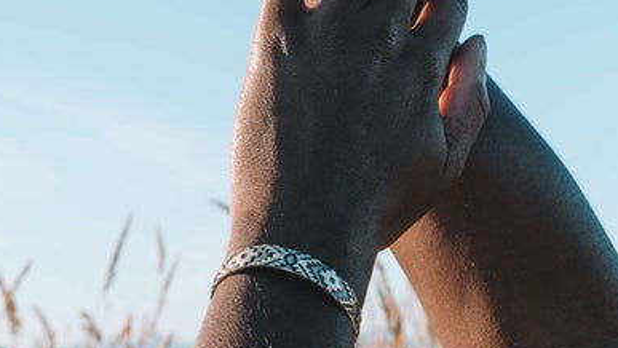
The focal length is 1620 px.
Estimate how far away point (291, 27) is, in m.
0.787
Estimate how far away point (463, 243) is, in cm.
93.5
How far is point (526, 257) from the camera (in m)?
0.942
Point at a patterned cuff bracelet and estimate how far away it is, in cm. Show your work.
Position in the image: (297, 268)
Opposite edges: (230, 254), (360, 305)
Size in the image = √((360 - 230)² + (305 - 254)²) = 140 px
Real size ≈ 6.0 cm
Distance from the camera = focal length × real size / size in the image = 1620 × 6.0 / 140 = 69.4 cm
